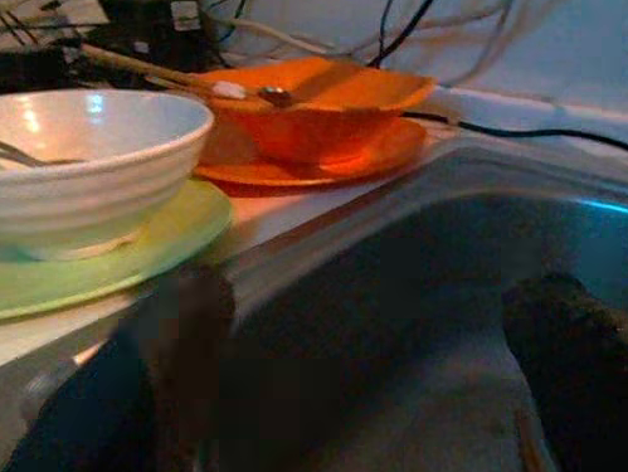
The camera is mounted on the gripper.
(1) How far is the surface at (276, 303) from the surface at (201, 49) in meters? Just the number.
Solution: 0.528
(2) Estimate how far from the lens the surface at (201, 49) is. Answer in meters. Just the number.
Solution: 0.687
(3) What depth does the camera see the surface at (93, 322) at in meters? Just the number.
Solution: 0.226
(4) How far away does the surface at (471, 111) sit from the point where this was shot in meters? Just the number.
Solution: 0.487
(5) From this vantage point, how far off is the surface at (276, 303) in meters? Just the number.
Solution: 0.259
